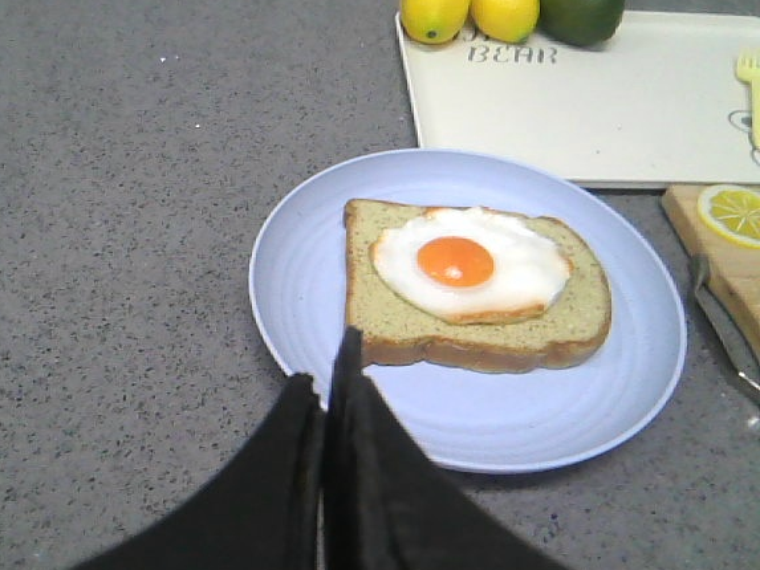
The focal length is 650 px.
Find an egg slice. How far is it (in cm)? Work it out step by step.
Location: (472, 265)
Opposite edges: (374, 265), (570, 265)
Span in the image = 570 - 374 = 196 px
Actual span: about 10.6 cm
Distance = focal length * actual span / span in the image = 650 * 10.6 / 196 = 35.2 cm
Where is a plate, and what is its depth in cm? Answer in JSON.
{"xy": [540, 420], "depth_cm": 31.9}
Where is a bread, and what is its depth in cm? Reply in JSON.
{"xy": [402, 334], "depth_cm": 32.6}
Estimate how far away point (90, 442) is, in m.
0.305
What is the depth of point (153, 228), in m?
0.407
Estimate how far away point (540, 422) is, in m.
0.318
